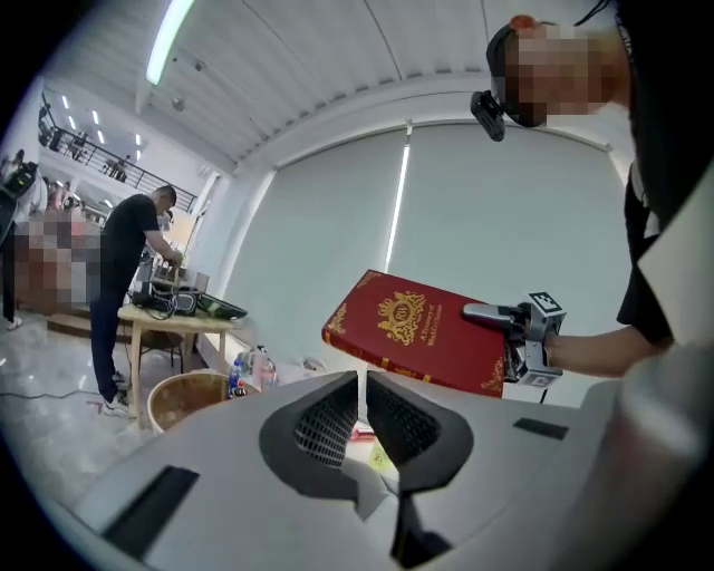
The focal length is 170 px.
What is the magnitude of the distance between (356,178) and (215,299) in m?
1.358

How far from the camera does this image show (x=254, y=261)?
1504 mm

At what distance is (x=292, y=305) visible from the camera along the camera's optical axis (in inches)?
45.68

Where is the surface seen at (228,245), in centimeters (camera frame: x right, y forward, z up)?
(-144.9, 155.6, 45.1)

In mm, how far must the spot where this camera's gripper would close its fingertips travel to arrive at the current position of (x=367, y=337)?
139

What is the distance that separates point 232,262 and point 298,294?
114.8cm

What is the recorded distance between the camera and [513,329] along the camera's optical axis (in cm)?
23.0

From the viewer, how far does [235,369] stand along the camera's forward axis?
0.673 m

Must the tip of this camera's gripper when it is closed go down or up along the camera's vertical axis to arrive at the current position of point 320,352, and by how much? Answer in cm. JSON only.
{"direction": "down", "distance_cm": 36.0}

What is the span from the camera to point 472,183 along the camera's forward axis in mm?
786

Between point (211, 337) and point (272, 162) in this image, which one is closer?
point (211, 337)

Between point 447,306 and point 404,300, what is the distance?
8.0cm

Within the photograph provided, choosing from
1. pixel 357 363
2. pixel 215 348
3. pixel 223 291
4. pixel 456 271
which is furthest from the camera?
pixel 223 291

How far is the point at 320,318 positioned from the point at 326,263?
36.1 cm

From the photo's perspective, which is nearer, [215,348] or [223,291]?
[215,348]

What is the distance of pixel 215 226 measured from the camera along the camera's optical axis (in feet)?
6.264

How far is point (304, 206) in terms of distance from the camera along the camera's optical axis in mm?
1344

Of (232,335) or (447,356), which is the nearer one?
(447,356)

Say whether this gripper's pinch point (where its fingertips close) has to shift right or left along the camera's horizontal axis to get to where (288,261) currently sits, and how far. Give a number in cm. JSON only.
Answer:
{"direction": "left", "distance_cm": 57.4}

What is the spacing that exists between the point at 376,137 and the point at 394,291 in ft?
5.155

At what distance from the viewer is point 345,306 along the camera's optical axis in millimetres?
288

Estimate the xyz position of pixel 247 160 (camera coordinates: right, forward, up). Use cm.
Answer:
(-168.4, 188.8, 190.1)

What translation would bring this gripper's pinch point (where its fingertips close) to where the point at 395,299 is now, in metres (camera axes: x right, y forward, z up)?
(0.055, 0.184, 0.031)

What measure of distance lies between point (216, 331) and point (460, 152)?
202.5 centimetres

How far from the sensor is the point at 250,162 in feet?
6.119

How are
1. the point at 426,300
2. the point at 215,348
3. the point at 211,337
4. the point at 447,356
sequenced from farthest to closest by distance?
the point at 211,337, the point at 215,348, the point at 426,300, the point at 447,356

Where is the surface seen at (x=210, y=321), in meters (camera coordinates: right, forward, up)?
(-1.023, 0.920, -0.241)
